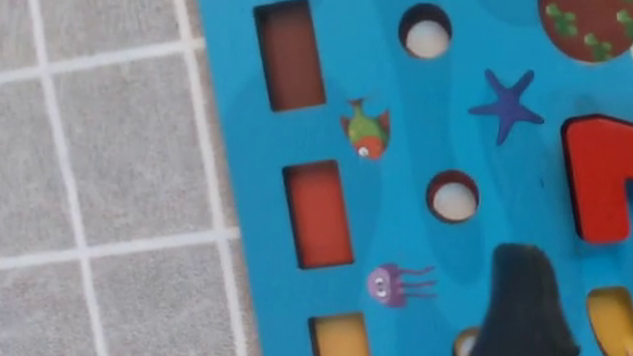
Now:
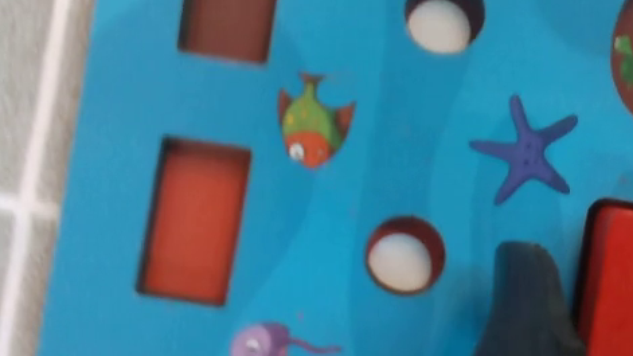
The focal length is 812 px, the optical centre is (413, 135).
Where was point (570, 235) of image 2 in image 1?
[554, 149]
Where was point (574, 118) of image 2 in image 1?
[531, 72]
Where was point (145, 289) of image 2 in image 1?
[305, 265]
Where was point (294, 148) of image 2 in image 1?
[361, 150]
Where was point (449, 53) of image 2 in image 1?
[438, 55]
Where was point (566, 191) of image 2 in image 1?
[542, 121]
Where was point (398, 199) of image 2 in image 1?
[436, 161]
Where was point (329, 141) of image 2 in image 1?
[381, 138]
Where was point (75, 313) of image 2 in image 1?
[268, 289]
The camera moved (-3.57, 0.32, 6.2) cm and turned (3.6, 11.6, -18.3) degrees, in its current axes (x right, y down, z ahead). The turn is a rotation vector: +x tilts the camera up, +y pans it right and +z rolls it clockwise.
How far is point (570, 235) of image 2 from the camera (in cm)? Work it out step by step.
In image 1: (554, 149)
Lens distortion: small
Without the rotation = (554, 149) rotated by (-3.6, -11.6, 18.3) degrees = (372, 216)
Parallax in x = 372 − 570 = -198 px
Pixels from centre = 372 − 413 = -41 px
Depth = (focal length × move right − pixels from centre × move ahead) ÷ parallax = (812 × (-3.57) − (-41) × 6.2) ÷ (-198) = (-2898.84 − (-254.2)) ÷ (-198) = -2644.64 ÷ (-198) = 13.4 cm
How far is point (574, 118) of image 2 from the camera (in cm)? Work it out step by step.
In image 1: (531, 72)
Lens distortion: small
Without the rotation = (531, 72) rotated by (-3.6, -11.6, 18.3) degrees = (374, 137)
Parallax in x = 374 − 574 = -200 px
Pixels from centre = 374 − 413 = -39 px
Depth = (focal length × move right − pixels from centre × move ahead) ÷ parallax = (812 × (-3.57) − (-39) × 6.2) ÷ (-200) = (-2898.84 − (-241.8)) ÷ (-200) = -2657.04 ÷ (-200) = 13.3 cm
